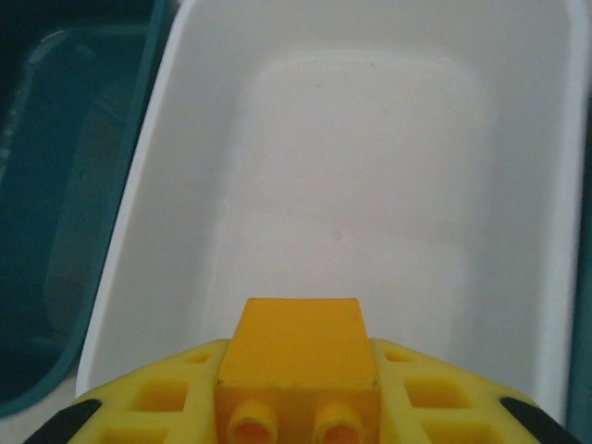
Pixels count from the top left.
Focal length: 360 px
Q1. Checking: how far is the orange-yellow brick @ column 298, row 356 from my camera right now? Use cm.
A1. Around 7.5 centimeters.

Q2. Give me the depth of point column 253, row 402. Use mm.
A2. Estimated at 65 millimeters.

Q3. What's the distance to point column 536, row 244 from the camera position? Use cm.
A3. Close to 12.6 centimeters.

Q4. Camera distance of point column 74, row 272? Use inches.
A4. 8.8 inches.

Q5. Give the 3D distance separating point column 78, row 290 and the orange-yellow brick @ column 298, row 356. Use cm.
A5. Roughly 19.7 centimeters.

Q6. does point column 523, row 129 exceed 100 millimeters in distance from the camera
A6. yes

